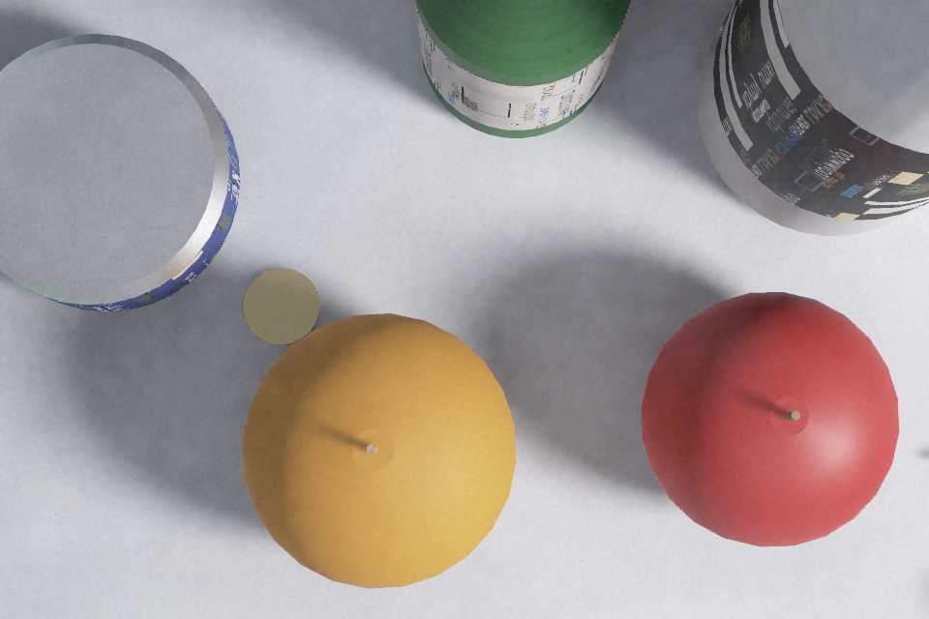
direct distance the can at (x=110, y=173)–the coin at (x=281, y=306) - 7 centimetres.
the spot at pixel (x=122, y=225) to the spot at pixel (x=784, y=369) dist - 20 centimetres.
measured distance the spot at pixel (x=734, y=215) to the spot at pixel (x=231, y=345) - 17 centimetres.
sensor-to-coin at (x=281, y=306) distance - 59 centimetres.
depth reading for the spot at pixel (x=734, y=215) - 59 centimetres.
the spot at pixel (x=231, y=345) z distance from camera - 59 centimetres.
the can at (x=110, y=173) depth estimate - 56 centimetres.
